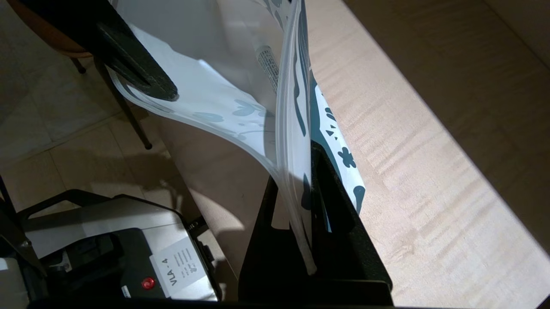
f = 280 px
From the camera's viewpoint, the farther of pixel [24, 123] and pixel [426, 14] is pixel [24, 123].
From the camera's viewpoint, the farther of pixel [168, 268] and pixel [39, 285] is pixel [168, 268].
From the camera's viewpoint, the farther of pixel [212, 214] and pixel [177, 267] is pixel [177, 267].
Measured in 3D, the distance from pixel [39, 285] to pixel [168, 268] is 29.0 cm.
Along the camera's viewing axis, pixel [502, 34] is 28.3 cm out.
